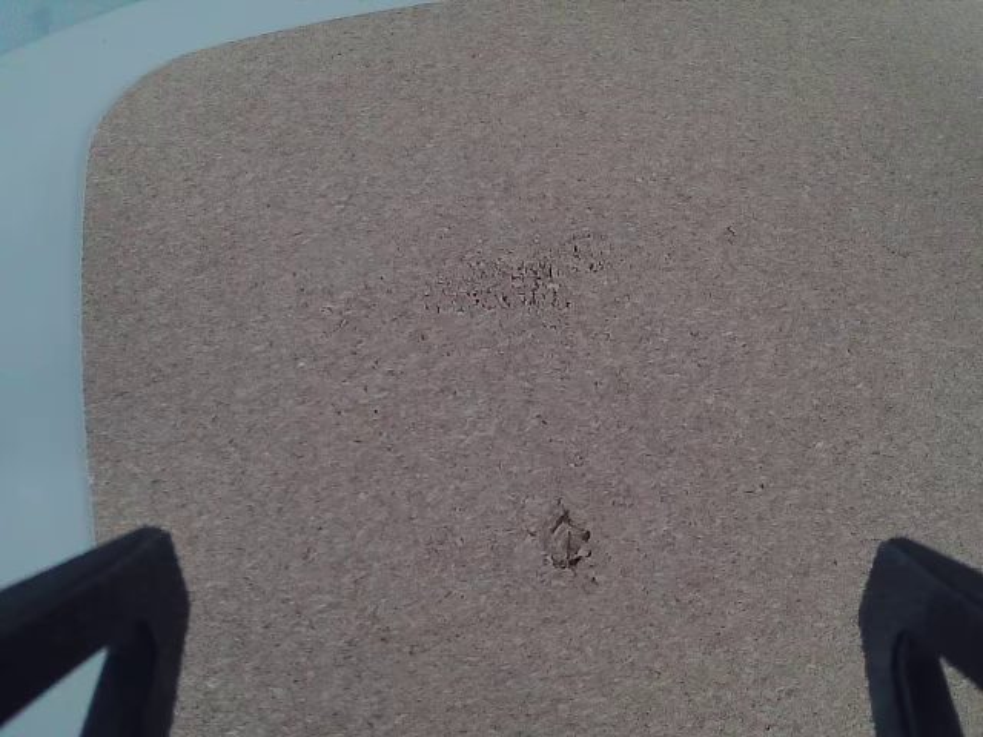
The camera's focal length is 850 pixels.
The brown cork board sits 21.9 centimetres from the camera.
